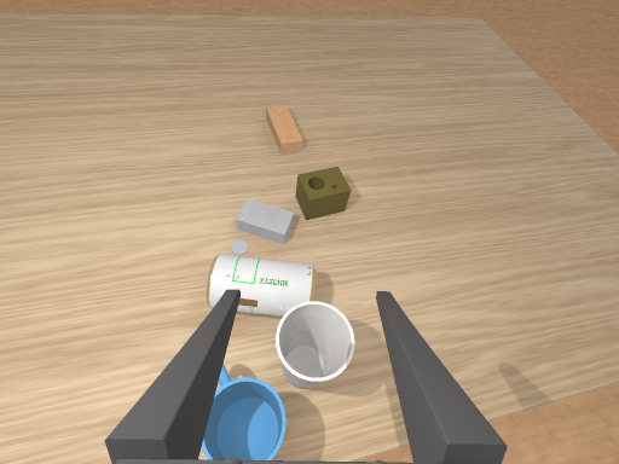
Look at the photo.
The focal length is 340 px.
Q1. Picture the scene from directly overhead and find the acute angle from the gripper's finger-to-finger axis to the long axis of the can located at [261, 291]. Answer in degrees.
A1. 4

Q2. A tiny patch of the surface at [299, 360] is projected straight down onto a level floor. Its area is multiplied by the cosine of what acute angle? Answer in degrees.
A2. 0

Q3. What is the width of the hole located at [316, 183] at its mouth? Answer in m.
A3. 0.025

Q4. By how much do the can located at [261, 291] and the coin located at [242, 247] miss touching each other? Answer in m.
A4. 0.032

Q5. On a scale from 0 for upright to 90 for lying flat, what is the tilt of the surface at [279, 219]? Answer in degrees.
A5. 90

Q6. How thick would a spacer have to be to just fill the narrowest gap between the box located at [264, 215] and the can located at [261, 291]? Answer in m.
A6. 0.051

